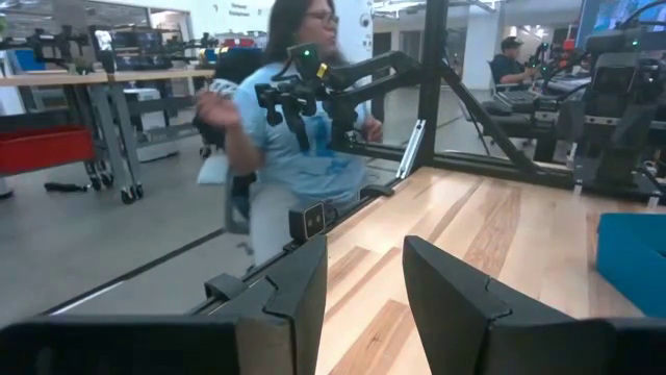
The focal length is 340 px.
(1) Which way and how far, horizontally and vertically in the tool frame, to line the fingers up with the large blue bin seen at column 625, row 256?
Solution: Right by 29.5 cm / down by 13.2 cm.
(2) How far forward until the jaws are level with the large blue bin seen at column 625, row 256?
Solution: 20.9 cm.
